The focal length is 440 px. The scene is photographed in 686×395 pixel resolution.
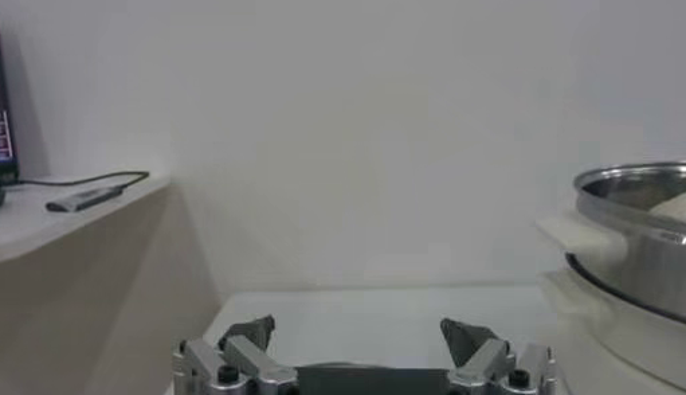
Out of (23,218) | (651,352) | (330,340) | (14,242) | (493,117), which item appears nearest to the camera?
(651,352)

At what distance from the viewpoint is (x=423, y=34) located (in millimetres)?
640

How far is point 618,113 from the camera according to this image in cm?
64.1

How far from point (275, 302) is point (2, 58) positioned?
56.4cm

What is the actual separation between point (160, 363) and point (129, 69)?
1.652 ft

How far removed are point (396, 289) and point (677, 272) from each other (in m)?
0.433

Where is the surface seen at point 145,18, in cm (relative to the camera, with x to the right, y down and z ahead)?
(-29.3, -26.6, 66.7)

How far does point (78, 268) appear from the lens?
0.757 m

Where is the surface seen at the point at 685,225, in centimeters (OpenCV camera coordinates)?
(24.1, 1.9, 30.7)

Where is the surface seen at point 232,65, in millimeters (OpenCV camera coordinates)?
(-164, -197, 670)

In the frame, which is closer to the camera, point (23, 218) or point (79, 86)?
point (23, 218)

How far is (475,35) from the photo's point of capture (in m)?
0.635

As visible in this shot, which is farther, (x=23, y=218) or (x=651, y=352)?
(x=23, y=218)

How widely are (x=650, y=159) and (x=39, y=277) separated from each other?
1.016m

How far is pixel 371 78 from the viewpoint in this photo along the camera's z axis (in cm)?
65.7

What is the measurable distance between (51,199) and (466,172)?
0.566 m

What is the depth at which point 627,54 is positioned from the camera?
62.5cm

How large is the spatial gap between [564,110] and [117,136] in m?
0.685

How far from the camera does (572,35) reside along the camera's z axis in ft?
2.053

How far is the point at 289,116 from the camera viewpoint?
67.8 centimetres

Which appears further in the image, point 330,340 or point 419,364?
point 330,340

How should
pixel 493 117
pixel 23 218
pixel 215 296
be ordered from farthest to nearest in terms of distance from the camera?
pixel 215 296 > pixel 493 117 > pixel 23 218

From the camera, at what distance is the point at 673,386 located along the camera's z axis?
0.330 meters
